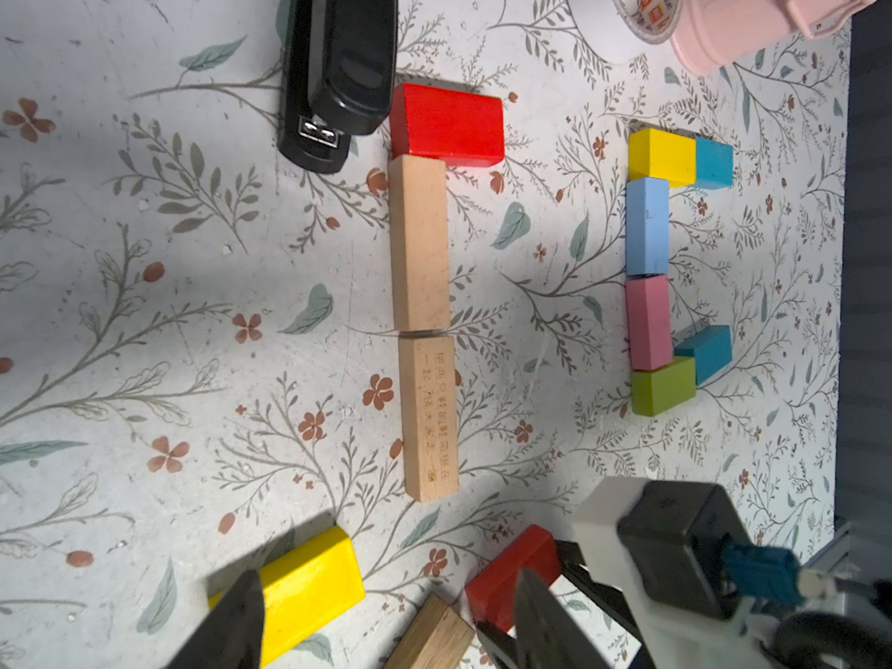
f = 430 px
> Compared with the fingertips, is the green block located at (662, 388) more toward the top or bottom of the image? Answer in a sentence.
The green block located at (662, 388) is closer to the top edge than the fingertips.
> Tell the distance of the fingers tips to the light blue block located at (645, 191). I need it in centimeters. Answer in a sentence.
Measured from the fingertips, the light blue block located at (645, 191) is 29.9 centimeters away.
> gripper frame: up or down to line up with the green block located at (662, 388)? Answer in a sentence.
In the tool frame, the vertical direction toward the green block located at (662, 388) is down.
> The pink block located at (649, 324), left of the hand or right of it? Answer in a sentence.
From the hand's current position, the pink block located at (649, 324) is to the right.
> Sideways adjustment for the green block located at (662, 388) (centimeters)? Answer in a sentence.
The lateral shift required before the jaws line up with the green block located at (662, 388) is 19.8 centimeters to the right.
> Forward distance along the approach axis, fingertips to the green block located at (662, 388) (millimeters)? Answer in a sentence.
The gripper's remaining advance to be level with the green block located at (662, 388) is 200 millimeters.
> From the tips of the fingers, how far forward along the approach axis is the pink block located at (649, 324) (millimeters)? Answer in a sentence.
In the pointing direction, the distance still to close between the jaws and the pink block located at (649, 324) is 208 millimeters.
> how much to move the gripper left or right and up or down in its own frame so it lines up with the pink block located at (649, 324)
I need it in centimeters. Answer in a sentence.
To center the pink block located at (649, 324) on the tool axis, the gripper moves 18.2 centimeters to the right and 3.1 centimeters down.
